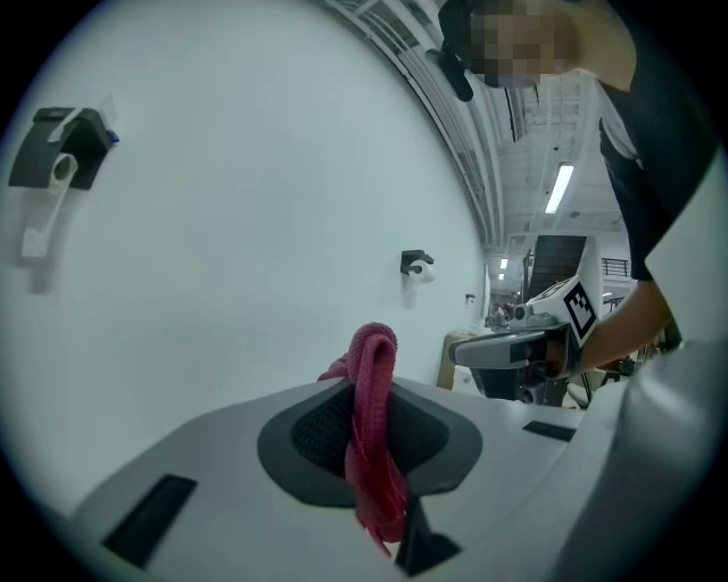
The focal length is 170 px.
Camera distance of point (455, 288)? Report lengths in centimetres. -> 156.4 cm.
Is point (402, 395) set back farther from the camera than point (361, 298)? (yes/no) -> No.
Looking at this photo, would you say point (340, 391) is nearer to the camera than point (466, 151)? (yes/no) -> Yes.
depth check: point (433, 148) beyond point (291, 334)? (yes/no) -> Yes.
